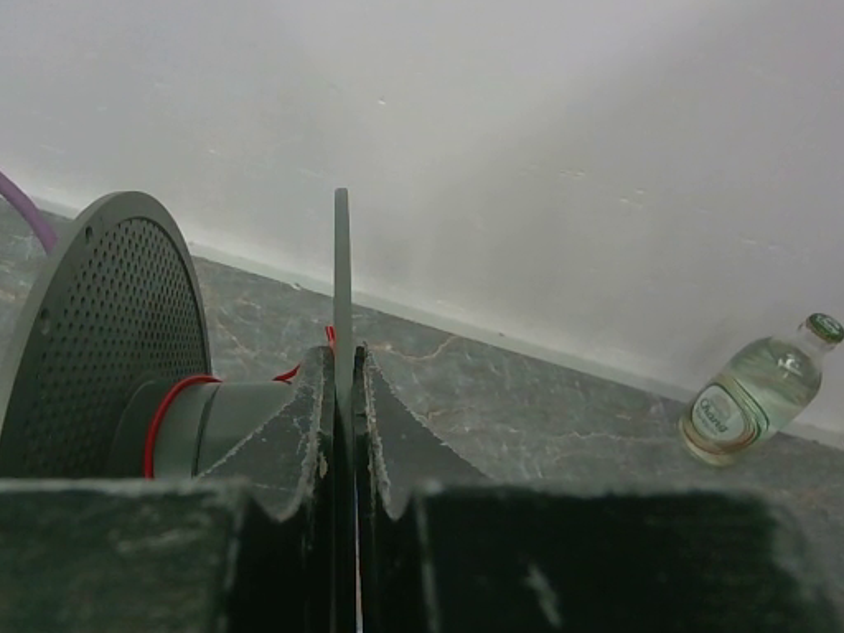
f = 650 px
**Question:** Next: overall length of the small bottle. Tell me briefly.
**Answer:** Around 16.8 centimetres long.

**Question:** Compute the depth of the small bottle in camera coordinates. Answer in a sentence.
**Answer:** The camera is 52.3 centimetres from the small bottle.

